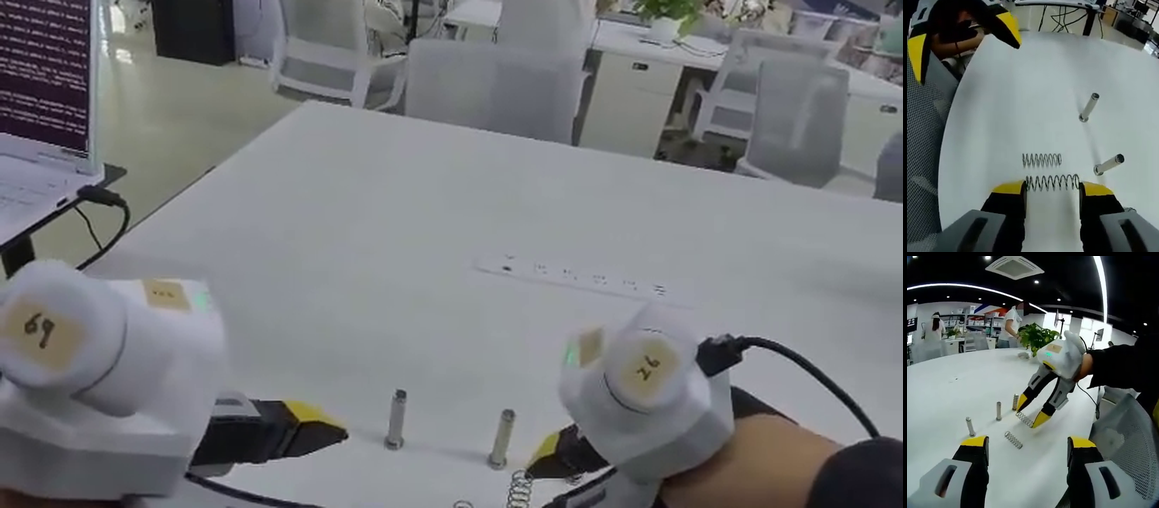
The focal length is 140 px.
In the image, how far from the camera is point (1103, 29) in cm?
262.7

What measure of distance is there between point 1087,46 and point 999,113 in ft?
1.235

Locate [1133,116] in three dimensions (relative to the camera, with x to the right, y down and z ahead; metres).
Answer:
(0.210, -0.021, 0.228)

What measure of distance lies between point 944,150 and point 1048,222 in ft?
0.621

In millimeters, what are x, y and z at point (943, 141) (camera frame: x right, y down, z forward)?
(-156, 26, 196)

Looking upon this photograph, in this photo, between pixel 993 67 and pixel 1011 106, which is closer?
pixel 1011 106

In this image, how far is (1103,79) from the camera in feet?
0.921

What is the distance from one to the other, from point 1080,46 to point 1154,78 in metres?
0.312

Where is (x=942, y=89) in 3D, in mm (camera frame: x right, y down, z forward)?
(-190, -72, 228)

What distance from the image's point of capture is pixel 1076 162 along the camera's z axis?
0.182 metres

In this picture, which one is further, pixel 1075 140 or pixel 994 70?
pixel 994 70

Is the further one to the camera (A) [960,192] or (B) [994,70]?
(B) [994,70]

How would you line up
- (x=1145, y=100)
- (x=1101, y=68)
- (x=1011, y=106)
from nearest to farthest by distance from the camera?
(x=1011, y=106) → (x=1145, y=100) → (x=1101, y=68)

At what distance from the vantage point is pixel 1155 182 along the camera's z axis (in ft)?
0.503

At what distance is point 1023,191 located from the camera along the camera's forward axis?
0.094 metres

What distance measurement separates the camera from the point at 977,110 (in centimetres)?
22.7

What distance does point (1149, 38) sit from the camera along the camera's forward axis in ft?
8.210

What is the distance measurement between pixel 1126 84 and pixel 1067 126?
0.231m

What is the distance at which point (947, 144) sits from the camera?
0.193m

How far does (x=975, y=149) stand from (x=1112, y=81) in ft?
1.090

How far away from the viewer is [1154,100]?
0.259 m

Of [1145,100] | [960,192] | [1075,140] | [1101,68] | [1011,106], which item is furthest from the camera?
[1101,68]

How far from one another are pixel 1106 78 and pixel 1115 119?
12.7 centimetres
